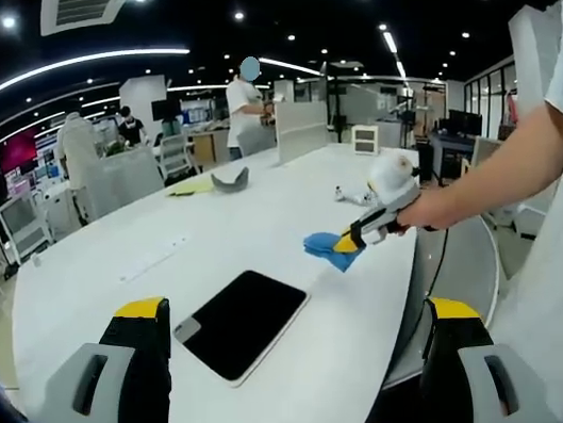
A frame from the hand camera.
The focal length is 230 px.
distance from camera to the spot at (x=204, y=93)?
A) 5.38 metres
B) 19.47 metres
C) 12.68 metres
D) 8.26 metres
A)

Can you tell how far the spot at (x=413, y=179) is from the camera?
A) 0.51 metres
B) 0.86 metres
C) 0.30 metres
C)

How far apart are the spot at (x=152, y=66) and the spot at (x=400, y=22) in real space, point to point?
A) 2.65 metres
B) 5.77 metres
B)

